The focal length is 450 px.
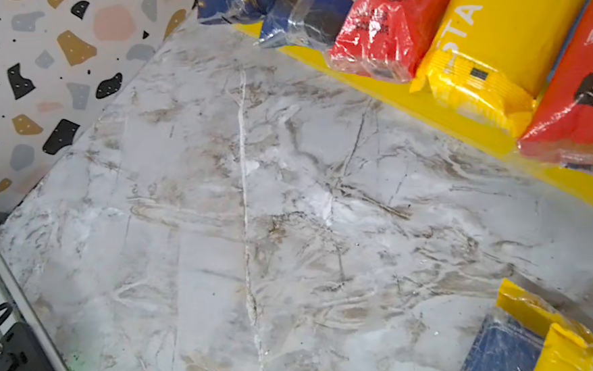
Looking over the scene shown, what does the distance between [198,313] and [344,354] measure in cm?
15.8

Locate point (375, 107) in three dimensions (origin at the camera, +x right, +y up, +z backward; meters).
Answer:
(0.087, 0.080, -0.494)

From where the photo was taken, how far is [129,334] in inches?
19.21

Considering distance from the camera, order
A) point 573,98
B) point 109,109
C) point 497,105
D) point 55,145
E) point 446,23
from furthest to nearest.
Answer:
point 55,145, point 109,109, point 446,23, point 497,105, point 573,98

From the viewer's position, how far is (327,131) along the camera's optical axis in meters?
0.50

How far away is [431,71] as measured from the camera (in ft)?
0.92

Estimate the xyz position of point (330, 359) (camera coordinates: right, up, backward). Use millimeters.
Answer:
(31, -143, -405)

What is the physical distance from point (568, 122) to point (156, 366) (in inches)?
16.28

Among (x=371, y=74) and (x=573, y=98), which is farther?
(x=371, y=74)

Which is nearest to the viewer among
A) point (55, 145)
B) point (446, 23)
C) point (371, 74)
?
point (446, 23)

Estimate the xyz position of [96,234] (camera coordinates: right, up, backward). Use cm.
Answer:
(-24.0, -5.5, -56.1)

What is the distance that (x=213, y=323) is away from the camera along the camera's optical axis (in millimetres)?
460

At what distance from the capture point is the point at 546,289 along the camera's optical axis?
0.37 metres

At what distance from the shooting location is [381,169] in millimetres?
462

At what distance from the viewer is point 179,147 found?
1.872 feet

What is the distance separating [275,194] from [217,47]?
0.24 metres

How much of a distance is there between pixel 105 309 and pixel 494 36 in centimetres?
46.1

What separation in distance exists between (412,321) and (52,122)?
0.58m

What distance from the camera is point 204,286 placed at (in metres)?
0.48

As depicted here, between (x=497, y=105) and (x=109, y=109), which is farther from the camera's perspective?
(x=109, y=109)

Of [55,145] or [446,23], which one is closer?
[446,23]

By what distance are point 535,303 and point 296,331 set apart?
0.20 m

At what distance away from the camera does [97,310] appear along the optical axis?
515mm
